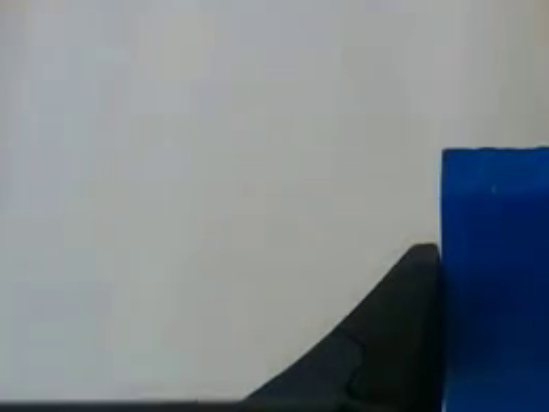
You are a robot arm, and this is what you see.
Which one is more in the foreground, the blue bar near (529, 301) or the spot at (341, 373)?
(A) the blue bar near (529, 301)
(B) the spot at (341, 373)
(B) the spot at (341, 373)
Camera-to-spot at (486, 375) range?
(A) 387 mm
(B) 94 mm
(C) 150 mm
(D) 241 mm
(B) 94 mm
Checking: how far is the spot at (333, 265) from my camera right now?
(A) 203 mm
(B) 317 mm
(A) 203 mm
What's the as-the-crow-flies distance from the blue bar near (529, 301) to the spot at (333, 265)?
(A) 117 mm
(B) 58 mm
(C) 82 mm
(A) 117 mm
